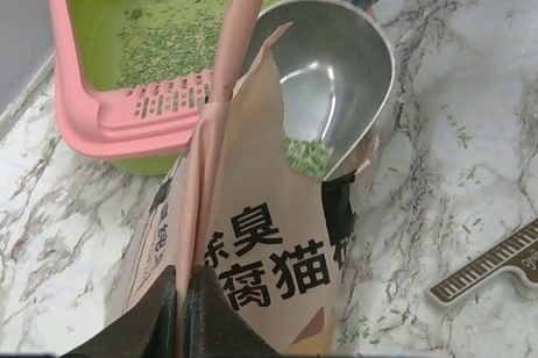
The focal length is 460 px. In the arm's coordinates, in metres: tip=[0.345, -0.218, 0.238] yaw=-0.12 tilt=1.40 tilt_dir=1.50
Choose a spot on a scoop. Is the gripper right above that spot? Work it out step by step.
Scoop: pixel (335, 54)
Where the gripper would land: (187, 276)
Offset right in the picture ≈ 0.067 m
Offset up in the picture ≈ 0.141 m
Picture right, in the arm's axes = (cos(yaw), sin(yaw)) = (cos(-0.12), sin(-0.12)) = (0.993, -0.120)
Picture up, in the arm's axes = (-sin(yaw), cos(yaw)) = (0.120, 0.993)
Move = offset right × picture right + offset up × picture up = 0.067 × (0.993, -0.120) + 0.141 × (0.120, 0.993) = (0.083, 0.132) m
Goal = tip + move = (0.345, -0.218) + (0.083, 0.132) = (0.428, -0.086) m
Distance to move = √(0.083² + 0.132²) = 0.156 m
Lined up (within 0.02 m)? 0.156 ≥ 0.02, so no
